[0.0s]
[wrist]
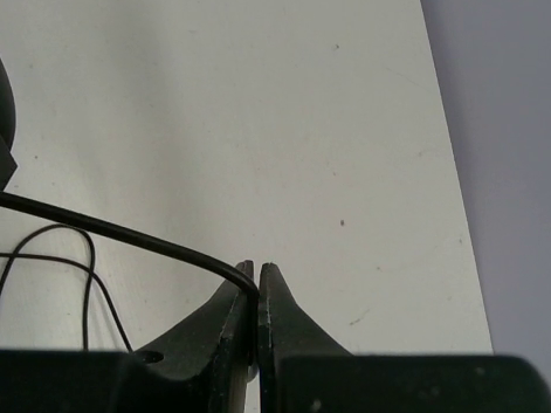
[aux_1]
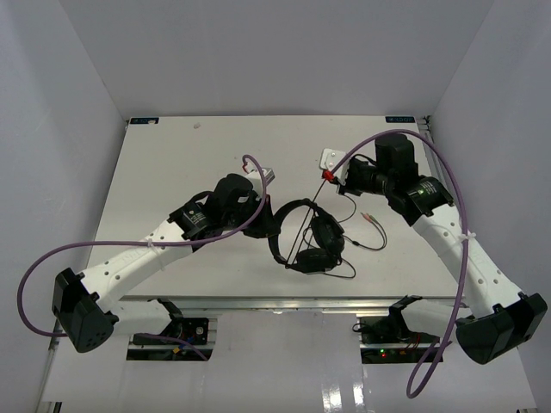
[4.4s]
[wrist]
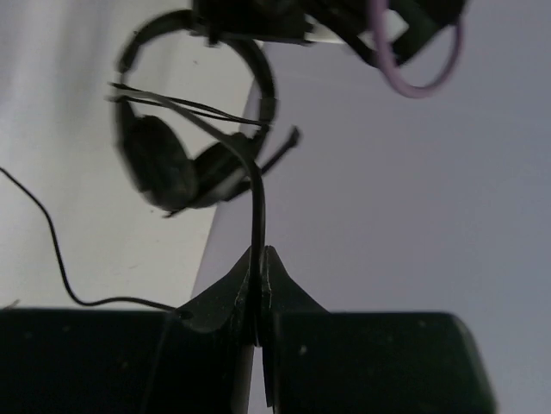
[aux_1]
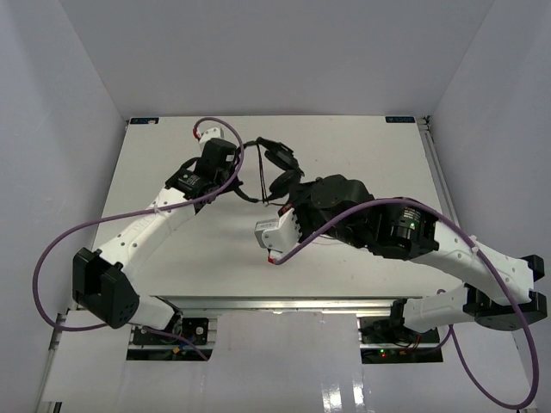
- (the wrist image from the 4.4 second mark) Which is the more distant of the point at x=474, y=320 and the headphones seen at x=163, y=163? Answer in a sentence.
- The point at x=474, y=320 is further.
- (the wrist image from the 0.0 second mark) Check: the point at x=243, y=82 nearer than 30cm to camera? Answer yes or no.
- no
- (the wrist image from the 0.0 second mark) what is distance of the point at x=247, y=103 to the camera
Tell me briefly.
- Depth: 47.3cm.
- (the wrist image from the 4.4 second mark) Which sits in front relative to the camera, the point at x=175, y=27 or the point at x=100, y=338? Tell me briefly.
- The point at x=100, y=338.
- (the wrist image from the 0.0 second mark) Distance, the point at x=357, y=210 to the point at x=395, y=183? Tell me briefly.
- approx 7.2cm
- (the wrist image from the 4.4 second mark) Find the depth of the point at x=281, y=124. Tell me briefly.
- Maybe 79.0cm.
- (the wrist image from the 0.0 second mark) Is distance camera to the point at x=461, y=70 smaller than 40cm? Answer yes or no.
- no
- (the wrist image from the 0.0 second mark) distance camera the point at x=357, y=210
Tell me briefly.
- 53.2cm.
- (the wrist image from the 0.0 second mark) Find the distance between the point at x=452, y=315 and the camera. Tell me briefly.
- About 59.6cm.
